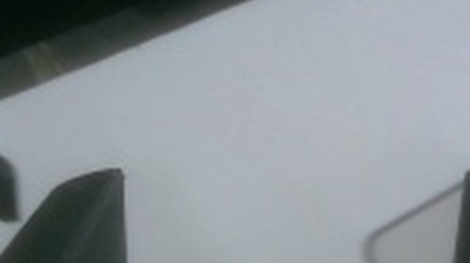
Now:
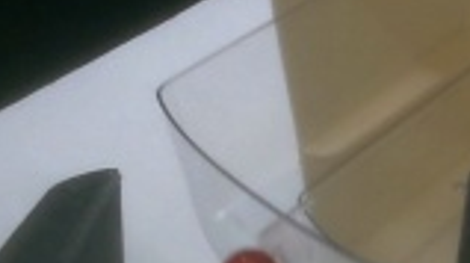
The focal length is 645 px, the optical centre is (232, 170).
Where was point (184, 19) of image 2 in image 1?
out of view
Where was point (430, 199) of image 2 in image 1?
out of view
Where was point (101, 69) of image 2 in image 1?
[190, 40]
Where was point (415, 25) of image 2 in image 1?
out of view
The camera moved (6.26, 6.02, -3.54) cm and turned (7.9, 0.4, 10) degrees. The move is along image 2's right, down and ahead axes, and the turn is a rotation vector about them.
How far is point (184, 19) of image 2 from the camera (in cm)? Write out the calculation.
Match in image 1: out of view, so can't triangulate
Depth by eye ≈ 57.4 cm
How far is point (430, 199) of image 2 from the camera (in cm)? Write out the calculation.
Match in image 1: out of view, so can't triangulate
Depth by eye ≈ 33.2 cm
